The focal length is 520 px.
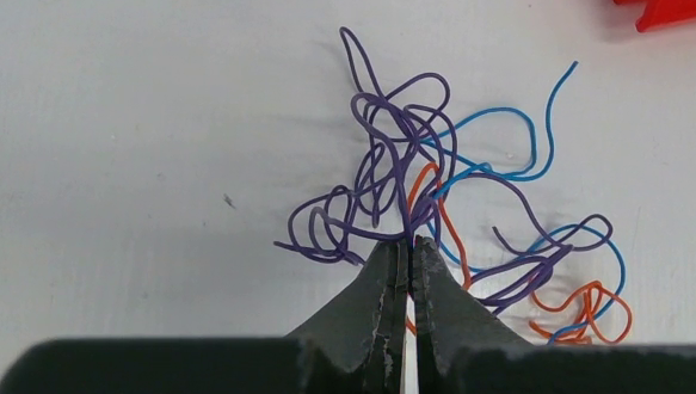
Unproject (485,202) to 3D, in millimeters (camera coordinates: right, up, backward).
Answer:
(67, -3, -246)

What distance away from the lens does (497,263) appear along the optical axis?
24.3 cm

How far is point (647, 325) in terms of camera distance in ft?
0.81

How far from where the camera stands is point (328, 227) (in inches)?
9.31

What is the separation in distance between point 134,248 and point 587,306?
0.21 m

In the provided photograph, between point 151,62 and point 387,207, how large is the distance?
122 millimetres

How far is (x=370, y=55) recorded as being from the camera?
24.9 cm

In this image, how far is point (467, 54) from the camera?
0.834ft

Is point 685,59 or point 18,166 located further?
point 685,59

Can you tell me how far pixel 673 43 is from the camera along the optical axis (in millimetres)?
268

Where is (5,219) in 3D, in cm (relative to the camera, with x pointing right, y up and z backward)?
(-13.6, -0.9, -22.6)

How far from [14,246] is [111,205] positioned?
0.126 feet

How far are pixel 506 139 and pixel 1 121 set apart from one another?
22.1cm

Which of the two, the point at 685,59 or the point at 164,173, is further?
the point at 685,59

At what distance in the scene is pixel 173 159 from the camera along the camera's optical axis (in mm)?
235

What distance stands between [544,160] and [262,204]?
0.14m

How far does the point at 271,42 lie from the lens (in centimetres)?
24.5

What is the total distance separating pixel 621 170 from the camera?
0.837 feet

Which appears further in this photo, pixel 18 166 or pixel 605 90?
pixel 605 90

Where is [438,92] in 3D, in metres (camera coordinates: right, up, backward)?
(0.045, 0.051, -0.250)

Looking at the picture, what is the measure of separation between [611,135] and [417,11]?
0.395 ft
